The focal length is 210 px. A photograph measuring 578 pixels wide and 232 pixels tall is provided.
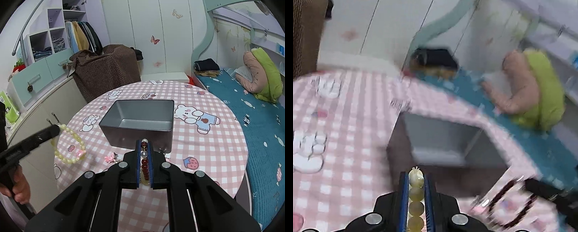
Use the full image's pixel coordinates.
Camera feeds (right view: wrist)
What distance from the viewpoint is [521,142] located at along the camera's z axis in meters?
1.242

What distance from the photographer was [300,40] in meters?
0.606

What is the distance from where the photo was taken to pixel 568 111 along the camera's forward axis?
1.598 meters

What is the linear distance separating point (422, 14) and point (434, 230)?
164.9cm

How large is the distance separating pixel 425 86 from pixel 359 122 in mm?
267

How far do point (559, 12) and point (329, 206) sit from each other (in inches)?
91.55

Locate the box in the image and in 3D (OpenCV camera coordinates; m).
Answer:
[446, 142], at (0.018, 0.042, 0.331)

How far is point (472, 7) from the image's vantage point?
160.1 centimetres

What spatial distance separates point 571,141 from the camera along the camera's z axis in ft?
5.067

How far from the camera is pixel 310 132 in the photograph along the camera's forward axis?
10.01 inches

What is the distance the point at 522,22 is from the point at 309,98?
2150mm

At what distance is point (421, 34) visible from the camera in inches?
61.76

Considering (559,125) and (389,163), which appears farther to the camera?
(559,125)

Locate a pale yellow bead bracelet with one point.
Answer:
(416, 213)

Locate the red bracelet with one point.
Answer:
[511, 206]

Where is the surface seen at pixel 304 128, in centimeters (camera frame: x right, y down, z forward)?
(-18.6, 1.6, 25.5)

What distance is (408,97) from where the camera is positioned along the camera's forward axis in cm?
46.7

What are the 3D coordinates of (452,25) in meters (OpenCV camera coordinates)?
(0.152, -0.743, 1.617)

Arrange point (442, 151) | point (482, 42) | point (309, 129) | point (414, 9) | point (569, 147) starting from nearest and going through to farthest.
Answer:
1. point (309, 129)
2. point (442, 151)
3. point (414, 9)
4. point (569, 147)
5. point (482, 42)

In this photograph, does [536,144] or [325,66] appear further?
[536,144]
